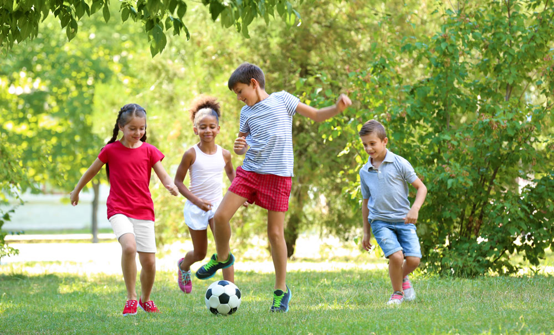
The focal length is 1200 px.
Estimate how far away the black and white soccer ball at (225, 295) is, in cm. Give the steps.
Opposite edges: (204, 297), (241, 297)
Real size ≈ 29.5 cm
Size in the image = 241 - 204 = 37 px
Distance from the camera = focal length · real size / size in the image = 1200 · 29.5 / 37 = 956.8 cm
